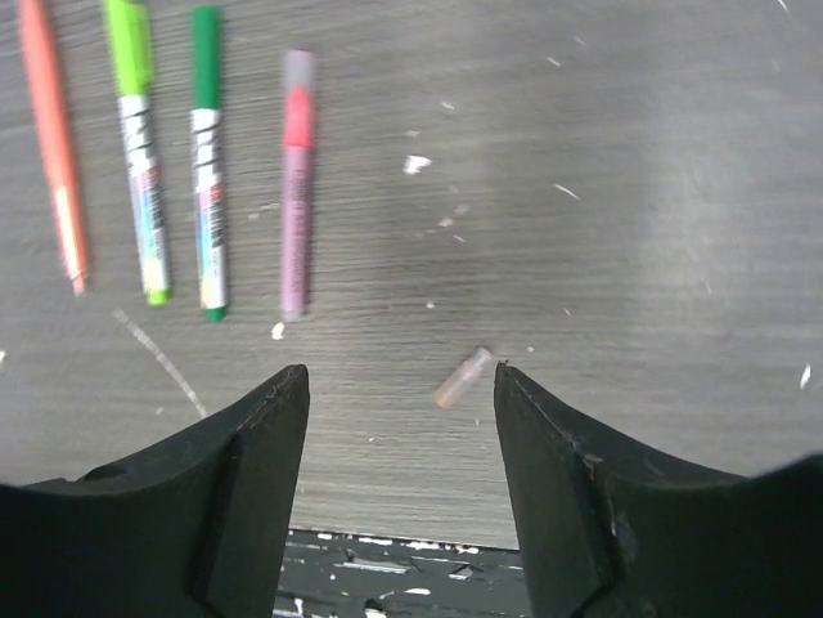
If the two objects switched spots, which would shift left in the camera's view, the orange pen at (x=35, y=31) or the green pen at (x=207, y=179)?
the green pen
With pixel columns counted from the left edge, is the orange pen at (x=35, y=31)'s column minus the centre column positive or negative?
negative
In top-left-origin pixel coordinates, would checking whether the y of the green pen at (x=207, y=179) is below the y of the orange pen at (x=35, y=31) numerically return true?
no
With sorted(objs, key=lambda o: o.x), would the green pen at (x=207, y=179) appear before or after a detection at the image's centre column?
before
